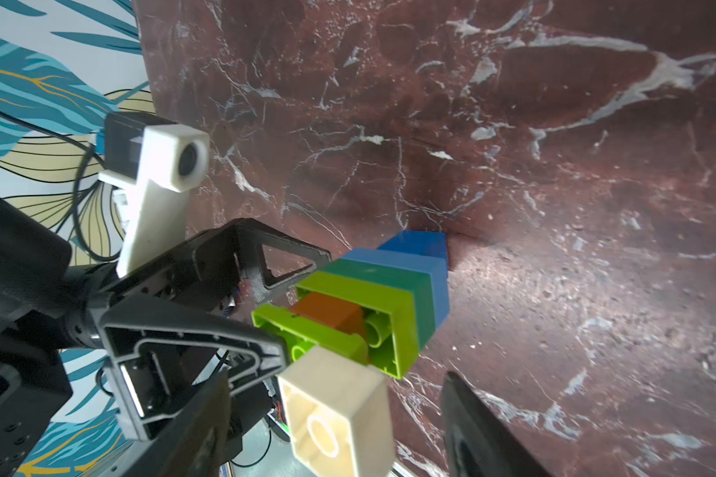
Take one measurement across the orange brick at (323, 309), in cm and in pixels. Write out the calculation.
True size ~ 3.3 cm
Edges: (299, 301), (363, 322)
Size in pixels = sqrt((363 - 299)**2 + (322 - 301)**2) = 67 px
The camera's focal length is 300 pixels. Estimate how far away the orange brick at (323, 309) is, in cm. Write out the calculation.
Depth = focal length * true size / size in pixels = 300 * 3.3 / 67 = 14.8 cm
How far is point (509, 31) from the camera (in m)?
0.15
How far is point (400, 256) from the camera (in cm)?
18.2
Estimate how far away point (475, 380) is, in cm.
22.5
